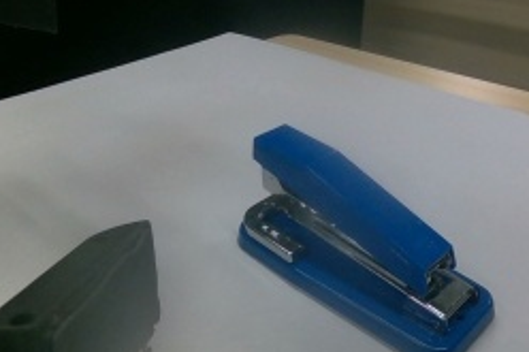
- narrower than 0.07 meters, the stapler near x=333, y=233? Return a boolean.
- True
